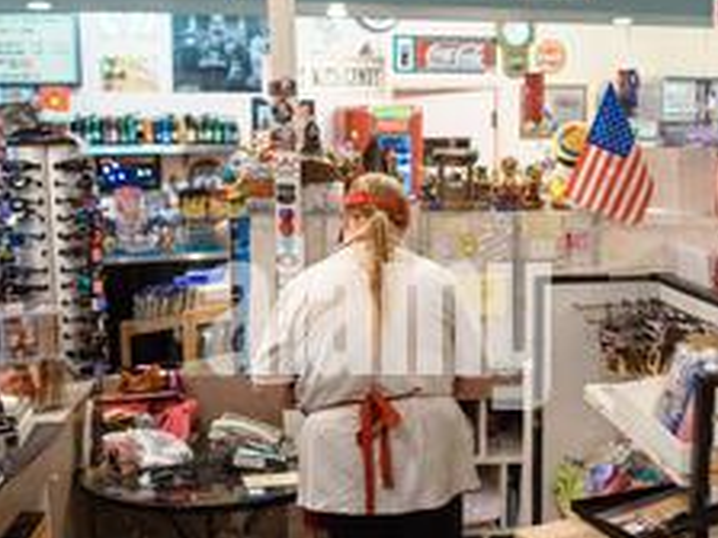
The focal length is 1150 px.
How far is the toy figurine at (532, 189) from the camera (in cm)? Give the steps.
Endpoints: (532, 164), (533, 208)
True size: about 18.6 cm
Size in pixels = sqrt((533 - 532)^2 + (208 - 164)^2) = 44 px
Depth = focal length * true size / size in pixels = 1150 * 18.6 / 44 = 486.1 cm
